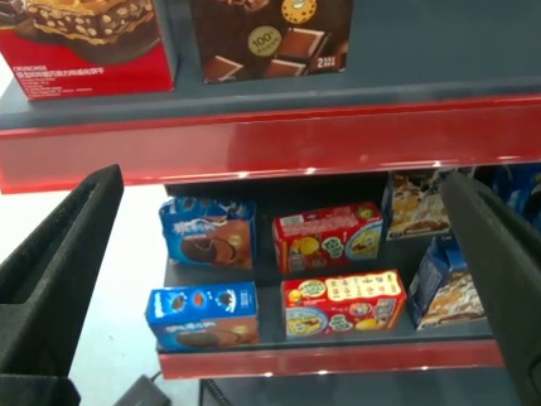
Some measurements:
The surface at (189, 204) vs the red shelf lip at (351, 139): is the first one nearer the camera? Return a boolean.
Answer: false
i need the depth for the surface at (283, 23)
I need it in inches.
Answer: 9.0 in from the camera.
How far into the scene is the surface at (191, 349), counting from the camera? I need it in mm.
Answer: Roughly 520 mm.
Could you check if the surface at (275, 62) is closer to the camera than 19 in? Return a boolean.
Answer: true
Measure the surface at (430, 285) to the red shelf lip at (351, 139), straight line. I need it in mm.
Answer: Looks like 310 mm.
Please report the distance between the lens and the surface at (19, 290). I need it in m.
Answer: It's about 0.082 m away.
